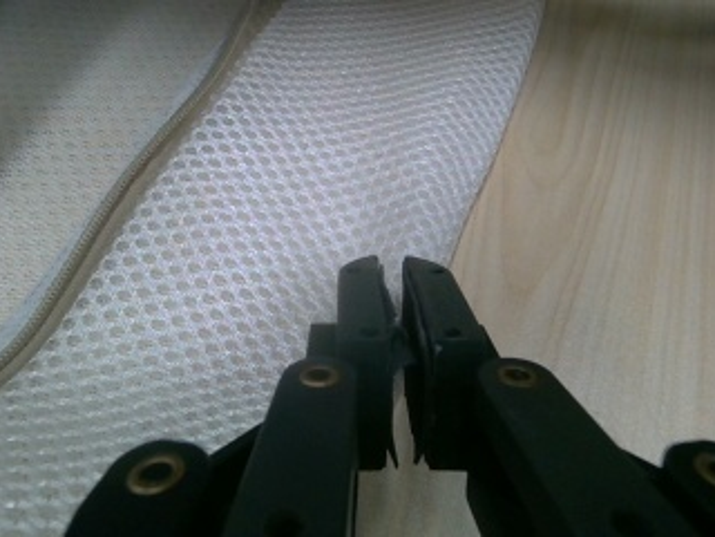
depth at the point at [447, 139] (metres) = 0.148
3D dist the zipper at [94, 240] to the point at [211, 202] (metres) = 0.029
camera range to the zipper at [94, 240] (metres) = 0.116
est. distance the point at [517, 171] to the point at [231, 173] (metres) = 0.085
